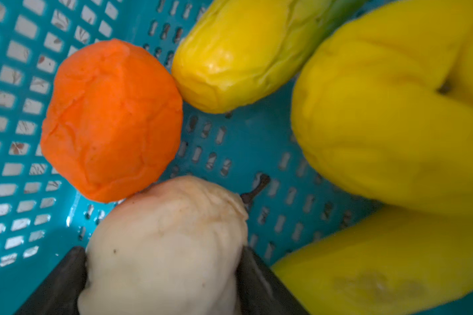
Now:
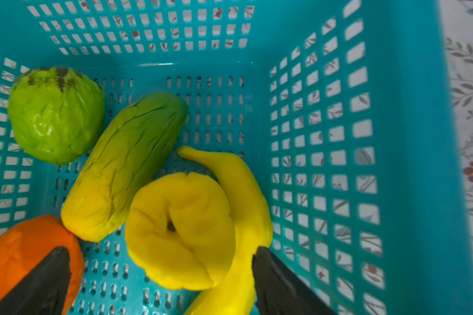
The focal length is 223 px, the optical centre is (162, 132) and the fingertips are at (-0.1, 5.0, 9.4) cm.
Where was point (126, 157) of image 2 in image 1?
out of view
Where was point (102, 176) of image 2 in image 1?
out of view
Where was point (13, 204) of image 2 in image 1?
[95, 27]
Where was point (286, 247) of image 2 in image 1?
out of view
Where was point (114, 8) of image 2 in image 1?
out of view
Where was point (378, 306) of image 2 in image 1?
out of view
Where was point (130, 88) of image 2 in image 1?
out of view
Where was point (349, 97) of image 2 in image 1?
out of view
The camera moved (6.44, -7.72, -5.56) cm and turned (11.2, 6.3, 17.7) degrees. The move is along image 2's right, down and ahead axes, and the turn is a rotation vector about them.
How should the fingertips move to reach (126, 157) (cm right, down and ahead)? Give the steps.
Same point in image 1: out of view, so can't triangulate
Depth ≈ 15.3 cm
Right of the camera = (x - centre x) · depth / focal length = (126 - 162) · 15.3 / 223 = -2.5 cm
Down from the camera = (y - centre y) · depth / focal length = (157 - 132) · 15.3 / 223 = 1.7 cm
Offset = (right, down, depth) - fingertips = (-2.5, 1.7, 15.3) - (-0.1, 5.0, 9.4) = (-2.4, -3.3, 5.9) cm
Would the fingertips close on that exact spot? no
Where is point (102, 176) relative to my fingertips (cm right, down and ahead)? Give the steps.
Same point in image 1: out of view, so can't triangulate
Depth ≈ 15.1 cm
Right of the camera ≈ -4.0 cm
Down from the camera ≈ 2.7 cm
Offset = (right, down, depth) - fingertips = (-4.0, 2.7, 15.1) - (-0.1, 5.0, 9.4) = (-3.9, -2.3, 5.7) cm
Would the fingertips close on that exact spot? no
